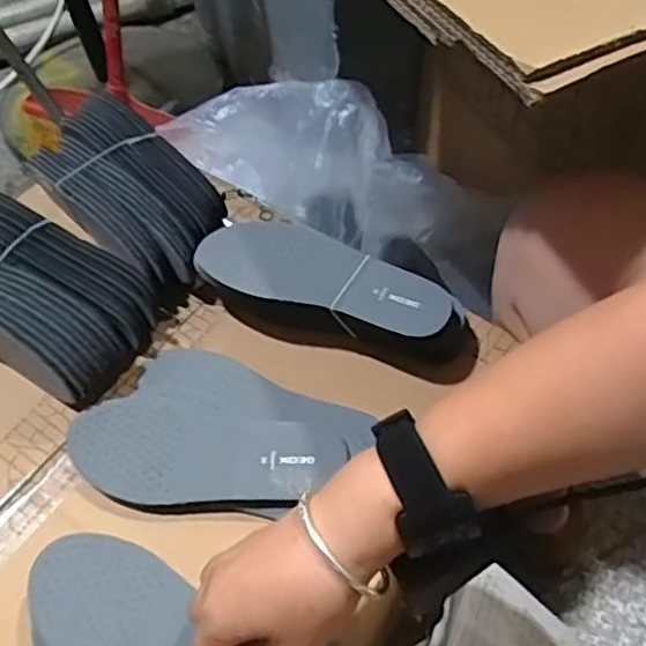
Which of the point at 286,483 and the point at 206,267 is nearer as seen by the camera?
the point at 286,483

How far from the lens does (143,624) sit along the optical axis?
1.302ft

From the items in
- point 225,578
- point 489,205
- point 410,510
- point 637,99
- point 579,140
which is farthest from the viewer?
point 489,205

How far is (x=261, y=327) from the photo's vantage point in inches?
21.29

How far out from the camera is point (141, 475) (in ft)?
1.511

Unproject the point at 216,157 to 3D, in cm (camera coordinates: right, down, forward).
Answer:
(-14.4, -22.5, 90.3)

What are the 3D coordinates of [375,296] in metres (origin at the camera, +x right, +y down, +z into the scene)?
(0.038, -0.020, 0.486)

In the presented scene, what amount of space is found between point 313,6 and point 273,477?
2.125 ft

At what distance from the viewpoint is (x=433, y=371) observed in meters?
0.507

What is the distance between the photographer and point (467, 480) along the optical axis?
0.293 meters

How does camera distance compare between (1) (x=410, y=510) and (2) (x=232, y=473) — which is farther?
(2) (x=232, y=473)

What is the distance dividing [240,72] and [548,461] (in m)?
1.106

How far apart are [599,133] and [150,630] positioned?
0.551 m

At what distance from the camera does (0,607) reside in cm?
43.4

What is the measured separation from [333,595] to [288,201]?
56.8 cm

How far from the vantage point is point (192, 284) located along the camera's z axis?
0.552 m

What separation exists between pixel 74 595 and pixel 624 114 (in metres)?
0.572

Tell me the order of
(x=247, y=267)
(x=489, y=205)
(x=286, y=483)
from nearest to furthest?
1. (x=286, y=483)
2. (x=247, y=267)
3. (x=489, y=205)

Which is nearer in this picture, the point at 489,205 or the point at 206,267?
the point at 206,267

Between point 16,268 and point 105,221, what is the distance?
0.075 metres

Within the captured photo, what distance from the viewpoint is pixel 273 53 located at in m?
1.054

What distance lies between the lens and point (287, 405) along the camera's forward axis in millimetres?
486

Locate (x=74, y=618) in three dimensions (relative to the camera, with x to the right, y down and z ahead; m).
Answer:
(-0.144, 0.171, 0.397)
